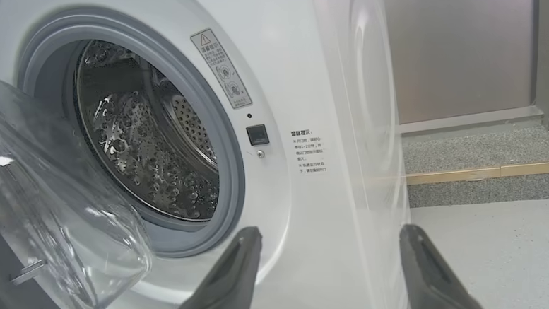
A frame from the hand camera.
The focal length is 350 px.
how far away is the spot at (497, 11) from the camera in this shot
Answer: It's 101.1 cm away.
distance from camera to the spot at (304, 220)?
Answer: About 41.0 cm.
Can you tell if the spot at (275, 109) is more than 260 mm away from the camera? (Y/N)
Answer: Y
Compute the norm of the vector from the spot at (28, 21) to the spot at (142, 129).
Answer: It's about 36.9 cm.
